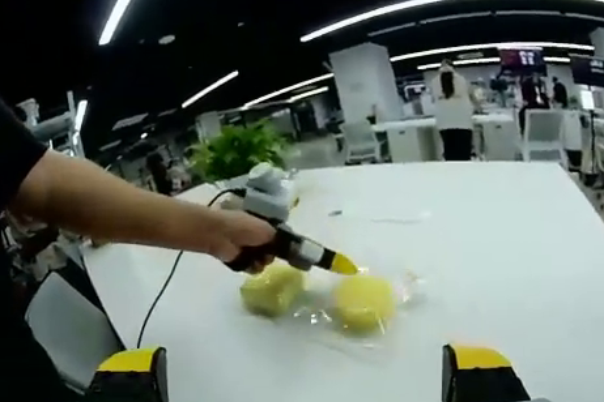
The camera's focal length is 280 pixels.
How much is the width of the yellow silicone block @ column 366, row 302? Give it in mm.
approximately 76 mm
What is the direct line distance between the yellow silicone block @ column 366, row 302 and the potted plant @ column 226, row 155? Give it in mm.
approximately 796 mm
Depth reading at the yellow silicone block @ column 366, row 302? Give it in mm.
approximately 326 mm
